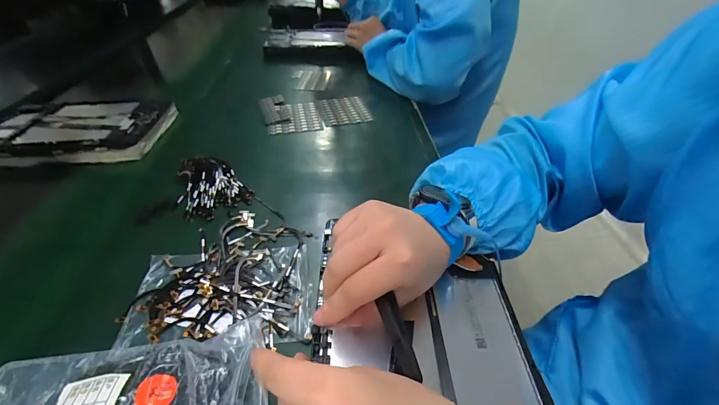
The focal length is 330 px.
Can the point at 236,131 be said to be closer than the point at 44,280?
No

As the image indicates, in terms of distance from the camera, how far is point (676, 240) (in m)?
0.22

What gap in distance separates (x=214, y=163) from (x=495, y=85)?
585 millimetres

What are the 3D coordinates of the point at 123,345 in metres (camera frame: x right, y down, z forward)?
(-0.180, 0.109, 0.254)

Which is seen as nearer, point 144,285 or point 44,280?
point 144,285

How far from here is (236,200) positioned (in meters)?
0.39

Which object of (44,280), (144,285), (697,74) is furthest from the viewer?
(44,280)

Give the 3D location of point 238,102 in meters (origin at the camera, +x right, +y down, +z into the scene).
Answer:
(-0.229, -0.189, 0.631)

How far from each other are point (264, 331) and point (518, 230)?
0.731ft

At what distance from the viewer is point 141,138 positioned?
0.48m

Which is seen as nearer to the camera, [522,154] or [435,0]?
[522,154]

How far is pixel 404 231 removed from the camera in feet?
0.69

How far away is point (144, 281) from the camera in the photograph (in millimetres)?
299

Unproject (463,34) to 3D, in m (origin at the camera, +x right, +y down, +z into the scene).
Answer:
(0.158, -0.255, 0.507)

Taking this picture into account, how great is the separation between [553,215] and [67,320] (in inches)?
18.38

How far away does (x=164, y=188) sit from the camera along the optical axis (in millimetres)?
409

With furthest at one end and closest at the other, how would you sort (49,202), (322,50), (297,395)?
(322,50) → (49,202) → (297,395)

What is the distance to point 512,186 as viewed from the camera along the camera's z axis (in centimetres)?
27.7

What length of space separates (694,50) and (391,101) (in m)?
0.45

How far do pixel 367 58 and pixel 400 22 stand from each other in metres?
0.09

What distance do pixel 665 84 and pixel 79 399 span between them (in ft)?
1.39

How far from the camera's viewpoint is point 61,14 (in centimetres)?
114.8

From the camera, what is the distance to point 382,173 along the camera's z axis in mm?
442
